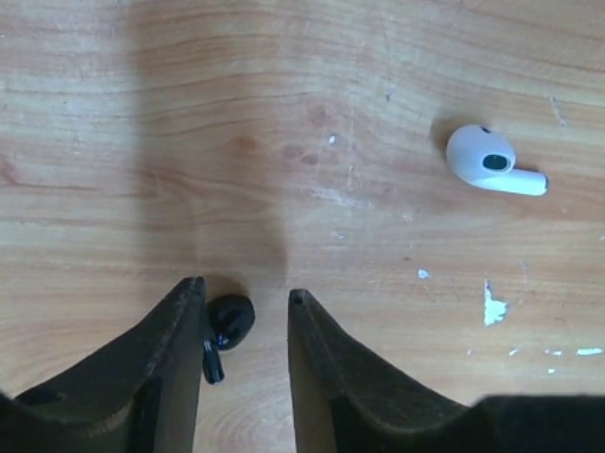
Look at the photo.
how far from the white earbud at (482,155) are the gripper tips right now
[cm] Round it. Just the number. 7
